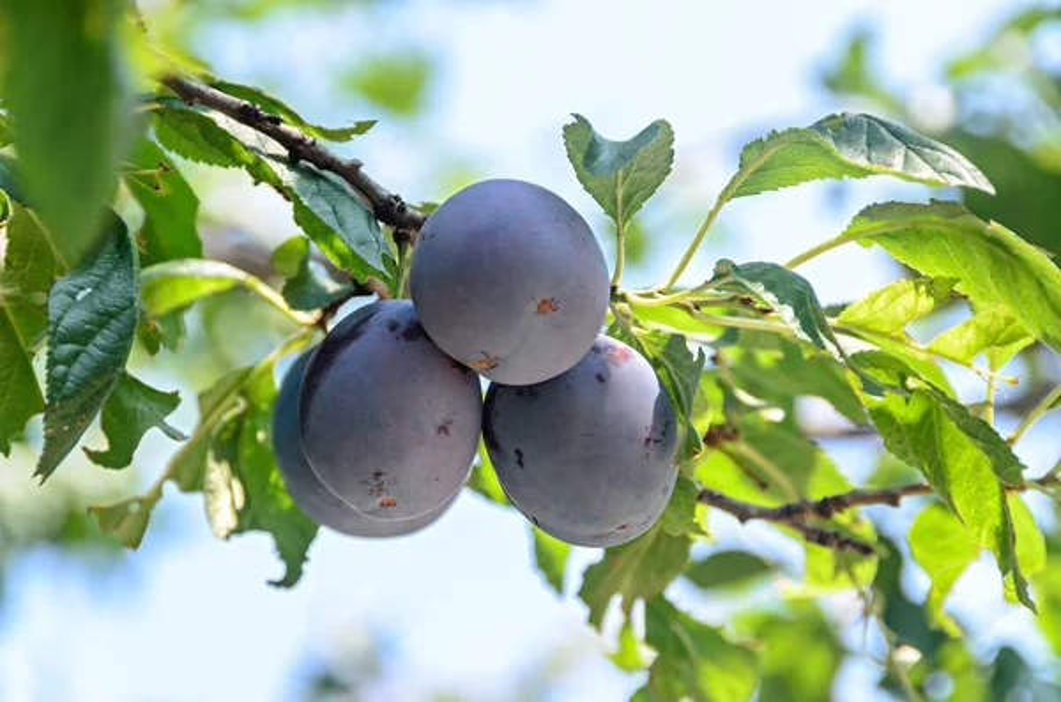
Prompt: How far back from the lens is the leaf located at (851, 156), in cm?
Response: 39.9 cm, roughly.

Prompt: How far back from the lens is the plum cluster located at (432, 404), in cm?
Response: 39.9 cm, roughly.

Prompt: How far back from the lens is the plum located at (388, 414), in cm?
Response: 39.6 cm, roughly.

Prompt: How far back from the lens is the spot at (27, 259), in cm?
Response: 43.4 cm, roughly.

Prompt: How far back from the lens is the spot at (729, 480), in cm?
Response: 56.0 cm, roughly.

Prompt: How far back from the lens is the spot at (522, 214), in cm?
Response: 39.3 cm, roughly.

